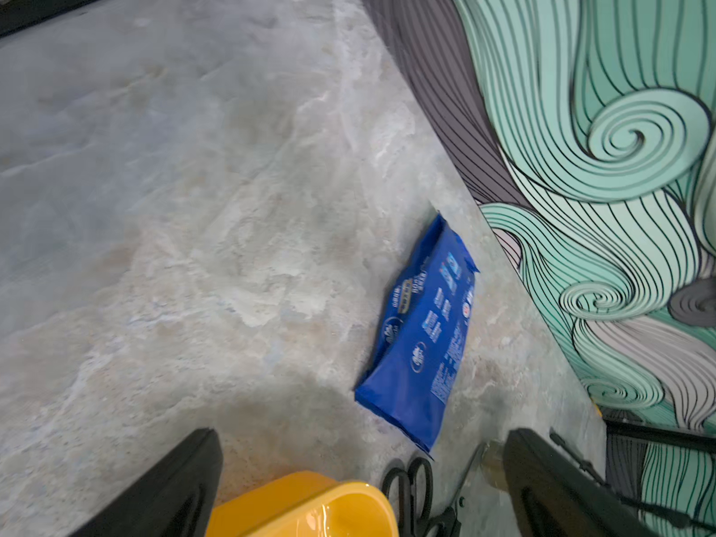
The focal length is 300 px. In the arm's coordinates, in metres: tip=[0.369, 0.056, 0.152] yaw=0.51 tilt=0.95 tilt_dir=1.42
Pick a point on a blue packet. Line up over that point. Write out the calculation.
Blue packet: at (427, 334)
Going straight down, the gripper lands at: (222, 394)
Offset right in the picture ≈ 0.179 m
Offset up in the picture ≈ 0.040 m
Picture right, in the arm's axes = (cos(yaw), sin(yaw)) = (cos(0.51), sin(0.51)) = (0.873, 0.488)
Picture up, in the arm's axes = (-sin(yaw), cos(yaw)) = (-0.488, 0.873)
Move = offset right · picture right + offset up · picture up = 0.179 · (0.873, 0.488) + 0.040 · (-0.488, 0.873) = (0.137, 0.122) m
Goal = tip + move = (0.369, 0.056) + (0.137, 0.122) = (0.506, 0.178) m
Length of the move = √(0.137² + 0.122²) = 0.183 m
Already lined up (within 0.02 m)? 0.183 ≥ 0.02, so no
